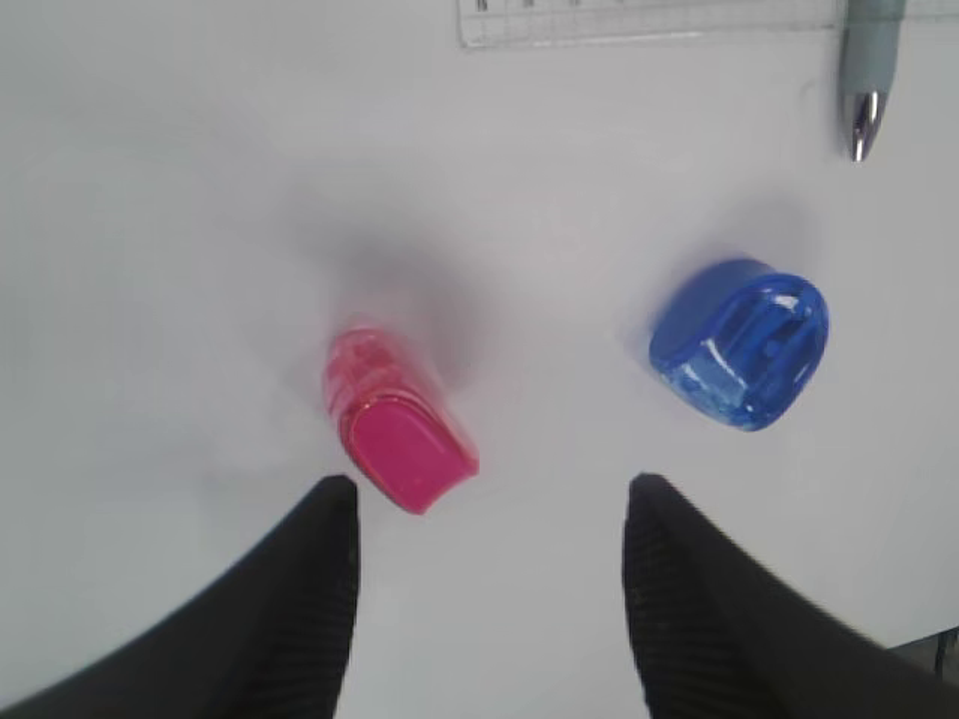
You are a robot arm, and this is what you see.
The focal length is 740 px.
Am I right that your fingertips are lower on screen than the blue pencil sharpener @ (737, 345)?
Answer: yes
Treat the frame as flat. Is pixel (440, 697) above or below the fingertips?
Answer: below
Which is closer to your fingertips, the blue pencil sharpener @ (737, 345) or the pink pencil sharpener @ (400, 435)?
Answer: pink pencil sharpener
